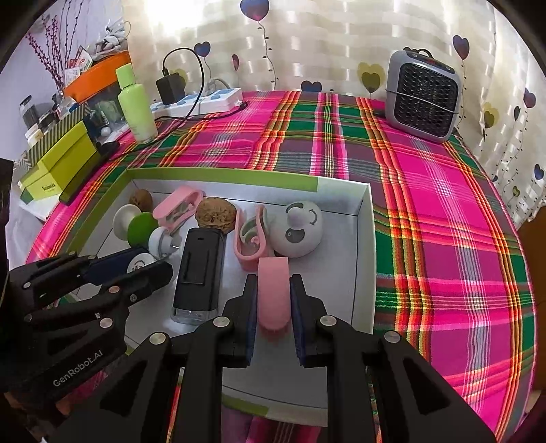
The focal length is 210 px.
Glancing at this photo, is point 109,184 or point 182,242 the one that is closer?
point 182,242

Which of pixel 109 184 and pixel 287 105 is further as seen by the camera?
pixel 287 105

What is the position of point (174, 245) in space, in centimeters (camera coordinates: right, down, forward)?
(-7.7, 1.3, 15.4)

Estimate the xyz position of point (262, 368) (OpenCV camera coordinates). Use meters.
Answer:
(-0.006, 0.082, 0.102)

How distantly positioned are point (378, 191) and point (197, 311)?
7.03 inches

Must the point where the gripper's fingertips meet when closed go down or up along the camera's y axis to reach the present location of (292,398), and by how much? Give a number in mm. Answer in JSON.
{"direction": "down", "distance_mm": 60}

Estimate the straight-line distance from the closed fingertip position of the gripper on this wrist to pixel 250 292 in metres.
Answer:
0.032

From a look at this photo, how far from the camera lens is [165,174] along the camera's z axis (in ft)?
0.581

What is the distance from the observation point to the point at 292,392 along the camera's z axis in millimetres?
92

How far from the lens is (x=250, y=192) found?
166mm

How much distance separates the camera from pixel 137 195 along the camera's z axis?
0.171 meters

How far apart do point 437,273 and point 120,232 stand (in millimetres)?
261

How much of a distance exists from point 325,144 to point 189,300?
217 millimetres

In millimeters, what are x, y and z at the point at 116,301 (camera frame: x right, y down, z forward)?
(-79, 37, 81)

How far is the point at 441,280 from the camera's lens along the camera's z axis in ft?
0.388

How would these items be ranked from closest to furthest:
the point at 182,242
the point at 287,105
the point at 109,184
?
the point at 182,242 < the point at 109,184 < the point at 287,105

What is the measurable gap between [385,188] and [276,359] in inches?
6.85

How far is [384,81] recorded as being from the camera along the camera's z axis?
319 mm

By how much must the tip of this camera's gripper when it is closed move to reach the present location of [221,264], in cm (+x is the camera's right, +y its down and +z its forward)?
(-3.6, -1.1, 1.4)

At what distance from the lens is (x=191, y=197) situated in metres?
0.168

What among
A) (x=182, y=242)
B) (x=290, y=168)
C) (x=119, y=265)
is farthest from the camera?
(x=290, y=168)

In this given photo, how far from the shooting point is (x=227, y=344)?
0.226 ft

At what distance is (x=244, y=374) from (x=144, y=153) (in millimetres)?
326

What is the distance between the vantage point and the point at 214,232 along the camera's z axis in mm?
142

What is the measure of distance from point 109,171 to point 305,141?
0.312 m

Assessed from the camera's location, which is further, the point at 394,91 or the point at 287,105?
the point at 287,105

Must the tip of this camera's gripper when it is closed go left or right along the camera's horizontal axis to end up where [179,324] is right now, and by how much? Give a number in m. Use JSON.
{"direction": "left", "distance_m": 0.063}
